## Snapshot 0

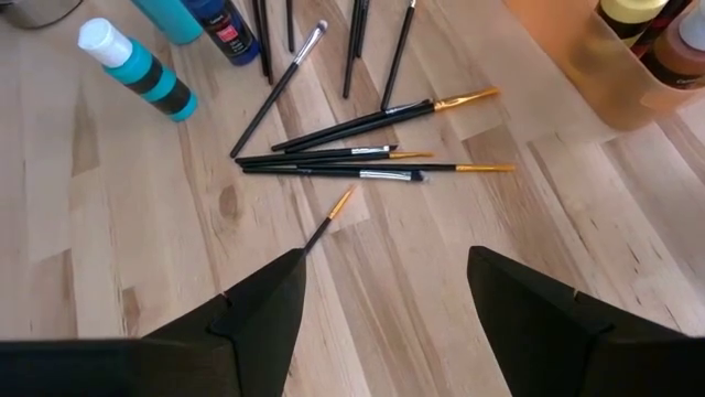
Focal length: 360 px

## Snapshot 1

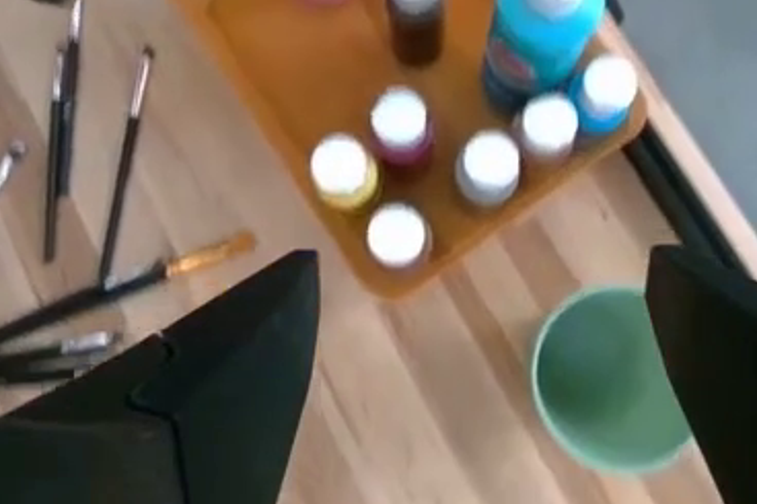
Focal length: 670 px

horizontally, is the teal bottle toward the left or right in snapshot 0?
left
